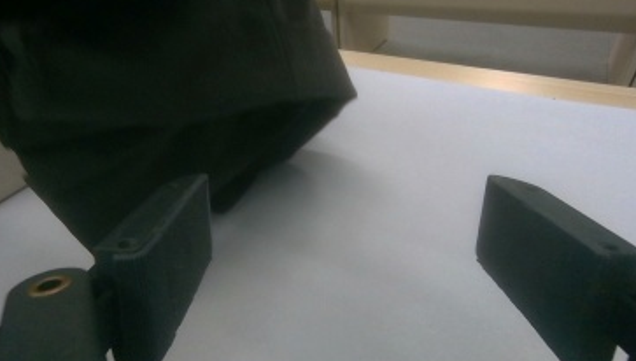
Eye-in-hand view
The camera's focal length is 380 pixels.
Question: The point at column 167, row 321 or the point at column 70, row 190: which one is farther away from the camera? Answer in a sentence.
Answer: That's the point at column 70, row 190.

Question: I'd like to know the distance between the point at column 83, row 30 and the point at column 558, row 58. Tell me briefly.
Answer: Somewhere around 238.8 centimeters.

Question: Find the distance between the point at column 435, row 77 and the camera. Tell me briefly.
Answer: Approximately 52.6 centimeters.

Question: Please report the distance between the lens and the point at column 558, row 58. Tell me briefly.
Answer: Estimated at 202.2 centimeters.

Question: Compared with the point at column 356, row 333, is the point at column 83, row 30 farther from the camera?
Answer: No.

